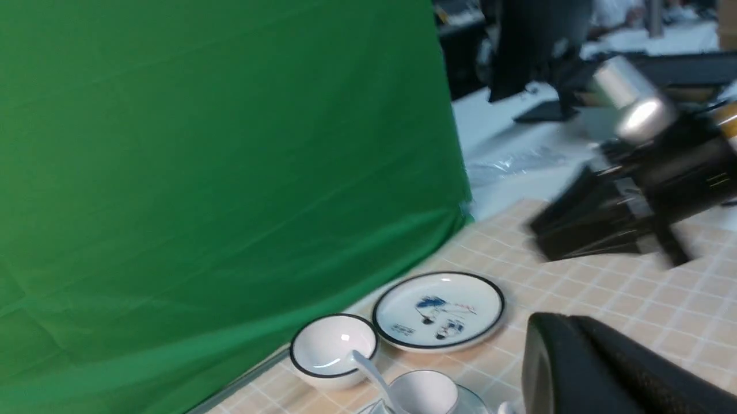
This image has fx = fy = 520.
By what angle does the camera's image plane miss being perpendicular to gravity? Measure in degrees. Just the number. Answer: 68
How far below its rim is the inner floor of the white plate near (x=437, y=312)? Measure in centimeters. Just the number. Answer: 1.5
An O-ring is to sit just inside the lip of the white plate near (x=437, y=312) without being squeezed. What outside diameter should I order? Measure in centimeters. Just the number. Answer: 17.1
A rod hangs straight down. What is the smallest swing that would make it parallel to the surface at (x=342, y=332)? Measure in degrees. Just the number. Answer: 47
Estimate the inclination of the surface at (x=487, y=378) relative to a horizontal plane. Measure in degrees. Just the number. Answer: 0
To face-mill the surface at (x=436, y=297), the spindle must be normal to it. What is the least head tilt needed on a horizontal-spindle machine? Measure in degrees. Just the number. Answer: 88
